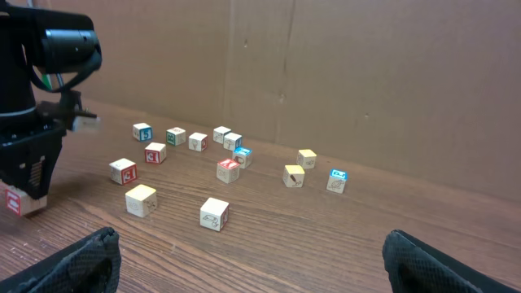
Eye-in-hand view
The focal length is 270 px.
(1) Suppose a caption reads 'the red-marked cube located at [229, 166] appears on the right side of the red-lettered cube located at [124, 168]'. Is the caption correct?
Solution: yes
(2) Splitting the photo into two halves along a vertical line through the gripper, is the red-marked cube located at [229, 166] missing from the left or right part?
Solution: right
(3) To centre the red-lettered cube located at [124, 168] in view, should the wrist camera pan right or left?
Solution: left
